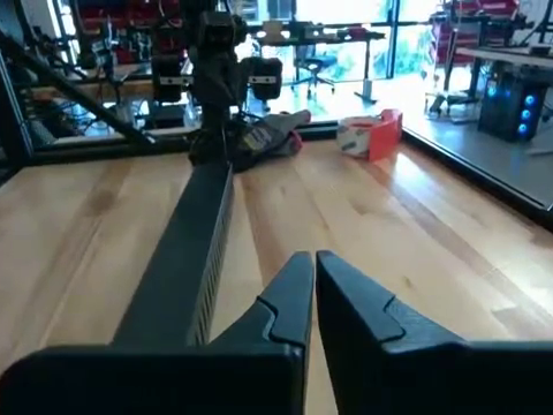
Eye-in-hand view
<question>What's the depth of pixel (501, 32) in this frame? Don't use digits.</question>
<answer>Three hundred centimetres.</answer>
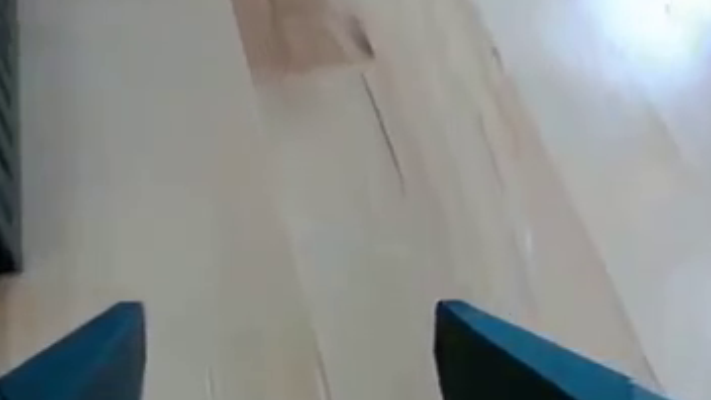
<question>What's the depth of pixel (538, 273) in this frame? Don't use digits.</question>
<answer>Twenty centimetres.</answer>
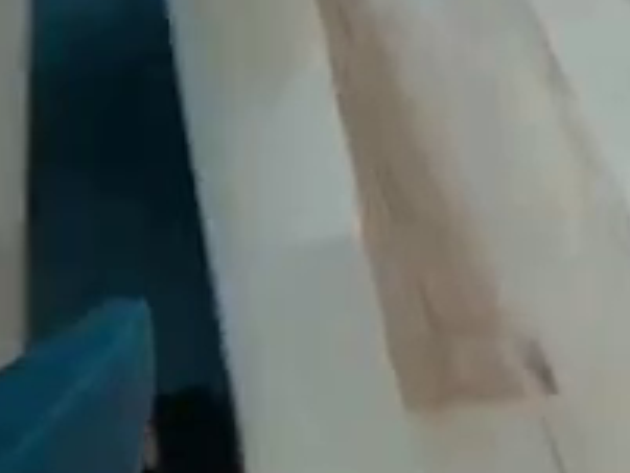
<question>What's the depth of pixel (274, 286) in this frame? Don't use digits.</question>
<answer>Thirty-three centimetres.</answer>
